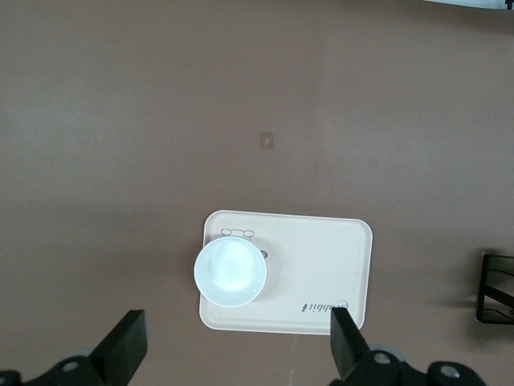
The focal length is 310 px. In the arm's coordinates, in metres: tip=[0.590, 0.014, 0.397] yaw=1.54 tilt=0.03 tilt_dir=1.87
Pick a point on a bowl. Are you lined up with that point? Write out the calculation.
Bowl: pixel (230, 271)
Spot straight below the gripper: (248, 213)
Error right in the image ≈ -0.033 m
Error up in the image ≈ -0.101 m
Image right, in the arm's axes = (cos(yaw), sin(yaw)) = (cos(1.54), sin(1.54)) = (0.031, 1.000)
Image up, in the arm's axes = (-sin(yaw), cos(yaw)) = (-1.000, 0.031)
Move = error right × image right + error up × image up = -0.033 × (0.031, 1.000) + (-0.101) × (-1.000, 0.031) = (0.100, -0.036) m
Goal = tip + move = (0.590, 0.014) + (0.100, -0.036) = (0.690, -0.022) m
Length of the move = √(0.100² + (-0.036)²) = 0.106 m
Lined up (within 0.02 m)? 0.106 ≥ 0.02, so no
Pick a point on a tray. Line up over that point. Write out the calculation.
Tray: pixel (321, 266)
Spot straight below the gripper: (248, 213)
Error right in the image ≈ 0.133 m
Error up in the image ≈ -0.102 m
Image right, in the arm's axes = (cos(yaw), sin(yaw)) = (cos(1.54), sin(1.54)) = (0.031, 1.000)
Image up, in the arm's axes = (-sin(yaw), cos(yaw)) = (-1.000, 0.031)
Move = error right × image right + error up × image up = 0.133 × (0.031, 1.000) + (-0.102) × (-1.000, 0.031) = (0.106, 0.130) m
Goal = tip + move = (0.590, 0.014) + (0.106, 0.130) = (0.696, 0.144) m
Length of the move = √(0.106² + 0.130²) = 0.168 m
Already lined up (within 0.02 m)? 0.168 ≥ 0.02, so no
